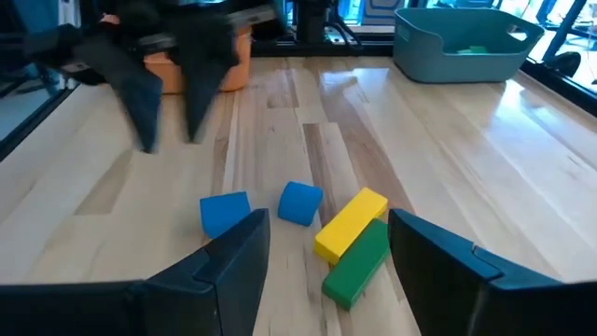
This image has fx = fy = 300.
the spot at pixel (542, 73) z-depth ... 20 inches
sensor-to-spot at pixel (101, 187) distance ... 11 inches
depth reading for the spot at pixel (414, 134) ... 15 inches
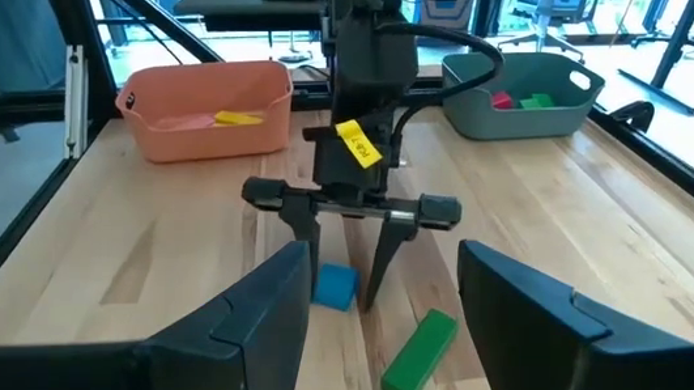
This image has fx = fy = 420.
the spot at pixel (685, 28) z-depth ... 103 inches
sensor-to-spot at pixel (514, 104) distance ... 26 inches
depth reading for the spot at pixel (669, 292) ... 15 inches
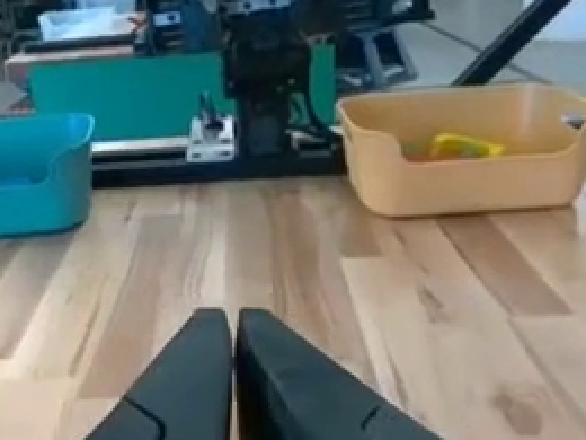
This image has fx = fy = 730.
the spot at pixel (494, 116) z-depth ... 29 inches
sensor-to-spot at pixel (102, 179) distance ... 30 inches
depth reading for the spot at pixel (280, 391) ... 3 inches
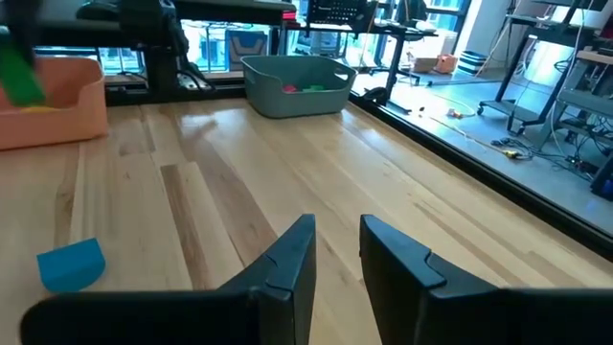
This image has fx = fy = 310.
the spot at pixel (447, 224) z-depth ... 14 inches
sensor-to-spot at pixel (546, 129) distance ... 111 inches
depth reading for the spot at pixel (68, 211) ... 12 inches
